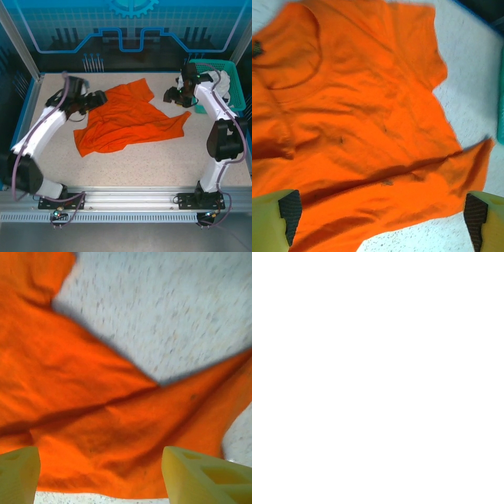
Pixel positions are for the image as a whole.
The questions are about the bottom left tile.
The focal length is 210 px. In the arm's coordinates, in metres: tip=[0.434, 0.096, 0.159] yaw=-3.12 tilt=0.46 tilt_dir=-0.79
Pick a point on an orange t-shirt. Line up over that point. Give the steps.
Orange t-shirt: at (49, 388)
Where the gripper would land: (140, 396)
Error right in the picture ≈ -0.114 m
Error up in the picture ≈ 0.002 m
Picture right, in the arm's axes = (cos(yaw), sin(yaw)) = (cos(-3.12), sin(-3.12)) = (-1.000, -0.022)
Picture up, in the arm's axes = (-sin(yaw), cos(yaw)) = (0.022, -1.000)
Move = error right × picture right + error up × picture up = -0.114 × (-1.000, -0.022) + 0.002 × (0.022, -1.000) = (0.114, 0.001) m
New position = tip + move = (0.434, 0.096) + (0.114, 0.001) = (0.548, 0.097) m
Distance to move = √(0.114² + 0.001²) = 0.114 m
Lined up before the move (within 0.02 m)? 0.114 ≥ 0.02, so no
